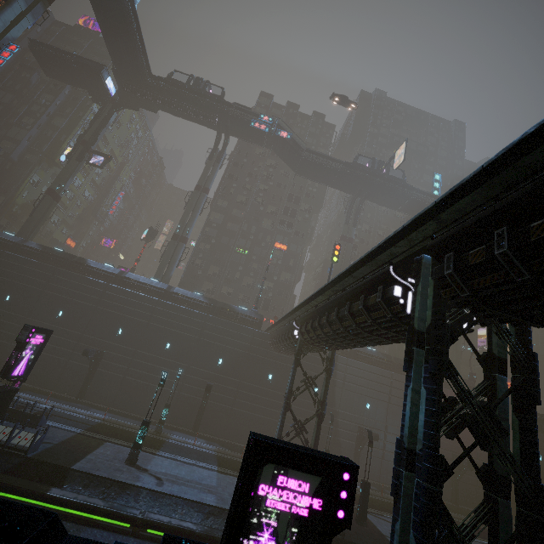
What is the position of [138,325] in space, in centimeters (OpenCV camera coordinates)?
(-1504, 610, 3075)

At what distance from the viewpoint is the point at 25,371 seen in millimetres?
17672

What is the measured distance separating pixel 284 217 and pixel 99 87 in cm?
3533

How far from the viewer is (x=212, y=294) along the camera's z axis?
44812 millimetres

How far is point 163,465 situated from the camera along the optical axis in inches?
716

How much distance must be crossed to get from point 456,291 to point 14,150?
64.1 m

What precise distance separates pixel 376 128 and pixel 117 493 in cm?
7117

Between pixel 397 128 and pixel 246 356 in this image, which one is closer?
pixel 246 356

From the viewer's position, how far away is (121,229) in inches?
3000

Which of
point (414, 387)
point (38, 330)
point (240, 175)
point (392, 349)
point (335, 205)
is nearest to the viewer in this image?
point (414, 387)

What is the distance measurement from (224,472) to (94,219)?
67075mm

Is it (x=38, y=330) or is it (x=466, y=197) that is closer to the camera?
(x=466, y=197)

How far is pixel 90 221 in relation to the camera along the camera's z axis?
6512 cm

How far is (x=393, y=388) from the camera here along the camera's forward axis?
33.7 metres

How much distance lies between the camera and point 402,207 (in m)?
44.9

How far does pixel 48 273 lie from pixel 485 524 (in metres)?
39.7

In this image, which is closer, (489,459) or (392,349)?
(489,459)

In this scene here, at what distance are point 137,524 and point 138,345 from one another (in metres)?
19.9

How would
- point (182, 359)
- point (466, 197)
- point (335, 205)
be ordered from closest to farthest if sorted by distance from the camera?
point (466, 197) → point (182, 359) → point (335, 205)

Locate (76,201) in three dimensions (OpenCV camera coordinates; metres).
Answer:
(-41.98, -15.03, 58.28)

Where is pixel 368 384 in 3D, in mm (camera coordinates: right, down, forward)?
(11749, 13716, 33125)

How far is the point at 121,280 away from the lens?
106 feet

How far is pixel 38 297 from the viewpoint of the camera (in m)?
30.1
